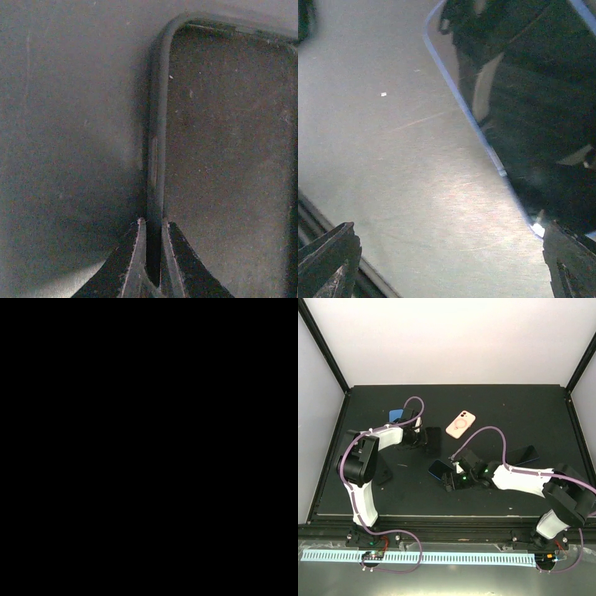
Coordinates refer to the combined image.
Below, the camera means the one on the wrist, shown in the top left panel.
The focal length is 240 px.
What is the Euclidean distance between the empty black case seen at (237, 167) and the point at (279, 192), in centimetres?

3.0 centimetres

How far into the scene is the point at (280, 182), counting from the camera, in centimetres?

12.3 centimetres

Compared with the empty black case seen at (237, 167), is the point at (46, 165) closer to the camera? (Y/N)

Y

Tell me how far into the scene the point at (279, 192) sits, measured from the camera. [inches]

4.8 inches

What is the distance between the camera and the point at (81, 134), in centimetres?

8.8 centimetres

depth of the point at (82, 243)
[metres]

0.092 metres

